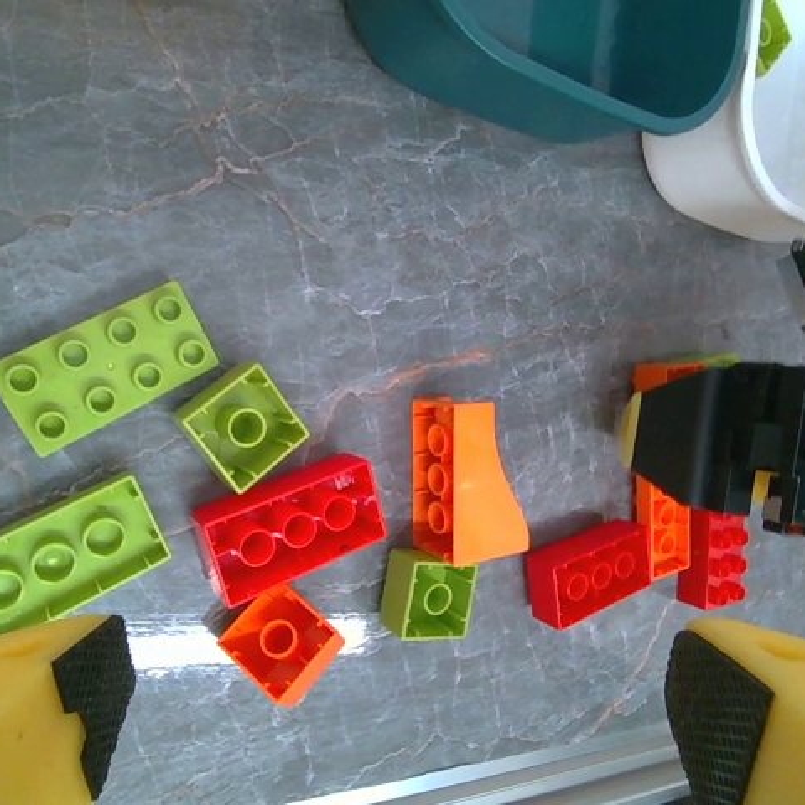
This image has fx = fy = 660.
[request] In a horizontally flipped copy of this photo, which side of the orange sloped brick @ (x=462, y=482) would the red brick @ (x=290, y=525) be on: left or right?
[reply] Right.
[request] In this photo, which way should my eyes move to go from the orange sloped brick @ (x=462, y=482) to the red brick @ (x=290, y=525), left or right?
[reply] Left.
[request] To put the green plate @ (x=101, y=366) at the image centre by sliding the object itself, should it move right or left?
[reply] Right.
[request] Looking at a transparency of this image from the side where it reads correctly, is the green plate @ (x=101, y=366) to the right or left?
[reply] Left.
